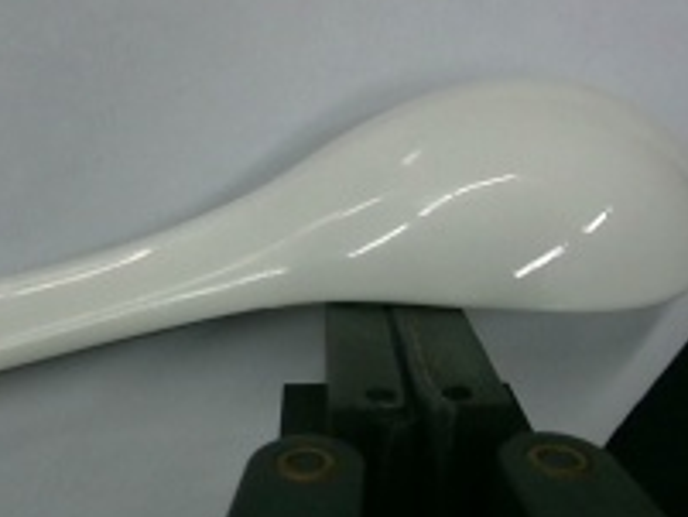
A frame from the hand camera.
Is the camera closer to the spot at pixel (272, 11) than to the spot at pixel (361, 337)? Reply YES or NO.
NO.

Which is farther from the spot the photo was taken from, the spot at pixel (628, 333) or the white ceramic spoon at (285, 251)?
spot at pixel (628, 333)

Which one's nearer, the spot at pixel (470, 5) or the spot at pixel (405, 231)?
spot at pixel (405, 231)

